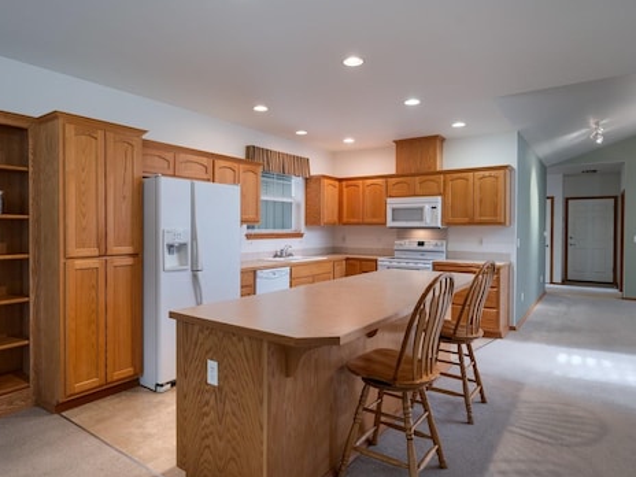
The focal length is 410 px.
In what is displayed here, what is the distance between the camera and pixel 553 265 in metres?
9.80

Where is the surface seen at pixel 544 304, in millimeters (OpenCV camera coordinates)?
(3892, 1141, 7171)

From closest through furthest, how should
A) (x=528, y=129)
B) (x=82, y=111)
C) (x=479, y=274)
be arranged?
(x=479, y=274), (x=82, y=111), (x=528, y=129)

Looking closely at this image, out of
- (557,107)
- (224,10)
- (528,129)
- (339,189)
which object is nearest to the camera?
(224,10)

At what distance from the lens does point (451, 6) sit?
2.30 m

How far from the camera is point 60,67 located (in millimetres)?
3133

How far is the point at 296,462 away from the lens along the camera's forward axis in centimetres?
187

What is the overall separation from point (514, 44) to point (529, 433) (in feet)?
8.36

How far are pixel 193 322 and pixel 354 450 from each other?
3.47 feet

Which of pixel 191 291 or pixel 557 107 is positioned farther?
pixel 557 107

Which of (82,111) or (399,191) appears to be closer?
(82,111)

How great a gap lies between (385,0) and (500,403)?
2852 millimetres

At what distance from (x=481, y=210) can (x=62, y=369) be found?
4690 millimetres

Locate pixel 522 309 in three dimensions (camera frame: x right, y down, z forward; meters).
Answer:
(2.90, 1.00, 5.90)

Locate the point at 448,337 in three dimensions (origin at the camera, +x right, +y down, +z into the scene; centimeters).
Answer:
(88, 67, 279)

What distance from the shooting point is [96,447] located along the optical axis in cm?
239

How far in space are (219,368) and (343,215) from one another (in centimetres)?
471

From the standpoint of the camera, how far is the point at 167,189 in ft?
10.6

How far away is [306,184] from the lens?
20.3ft

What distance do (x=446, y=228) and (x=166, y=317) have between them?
403 centimetres

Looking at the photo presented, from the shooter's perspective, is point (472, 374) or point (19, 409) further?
point (472, 374)

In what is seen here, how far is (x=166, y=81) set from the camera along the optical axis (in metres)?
3.45

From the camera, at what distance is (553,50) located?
2877mm
